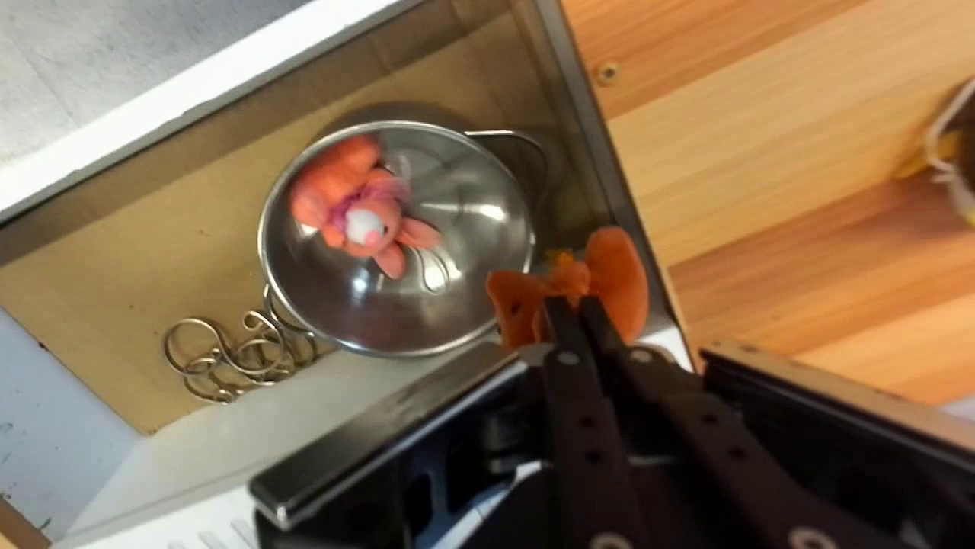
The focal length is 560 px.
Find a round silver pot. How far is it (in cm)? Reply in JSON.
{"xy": [366, 320], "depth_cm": 27.4}
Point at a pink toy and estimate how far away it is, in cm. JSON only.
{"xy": [354, 200], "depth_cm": 25.8}
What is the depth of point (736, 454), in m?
0.087
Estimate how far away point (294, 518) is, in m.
0.080
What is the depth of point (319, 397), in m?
0.296
